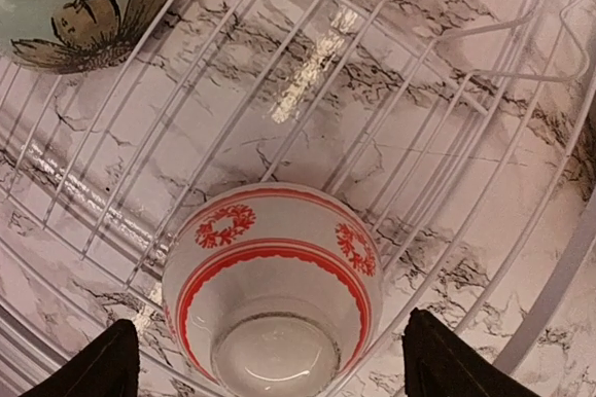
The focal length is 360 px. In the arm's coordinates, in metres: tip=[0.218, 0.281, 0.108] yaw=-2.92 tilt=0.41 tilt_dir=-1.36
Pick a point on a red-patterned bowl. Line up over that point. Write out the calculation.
Red-patterned bowl: at (272, 281)
Spot straight below the gripper: (268, 311)
Offset right in the picture ≈ 0.002 m
Offset up in the picture ≈ 0.008 m
Picture right, in the arm's axes = (cos(yaw), sin(yaw)) = (cos(-2.92), sin(-2.92)) = (-0.976, -0.220)
Picture up, in the arm's axes = (-sin(yaw), cos(yaw)) = (0.220, -0.976)
Move = offset right × picture right + offset up × picture up = 0.002 × (-0.976, -0.220) + 0.008 × (0.220, -0.976) = (0.000, -0.008) m
Target = tip + move = (0.218, 0.281) + (0.000, -0.008) = (0.218, 0.273) m
Length of the move = √(0.000² + (-0.008)²) = 0.008 m
Already lined up (within 0.02 m)? 0.008 < 0.02, so yes
